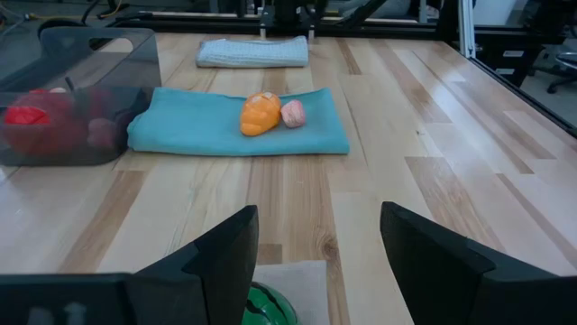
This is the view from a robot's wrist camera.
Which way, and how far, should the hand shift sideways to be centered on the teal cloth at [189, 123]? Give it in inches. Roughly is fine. Roughly 5in to the left for the teal cloth at [189, 123].
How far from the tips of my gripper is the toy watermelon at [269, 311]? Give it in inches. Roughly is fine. 2in from the fingertips.
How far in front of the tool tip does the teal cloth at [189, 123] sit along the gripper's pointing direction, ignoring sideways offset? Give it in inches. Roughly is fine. About 9in, forward only.
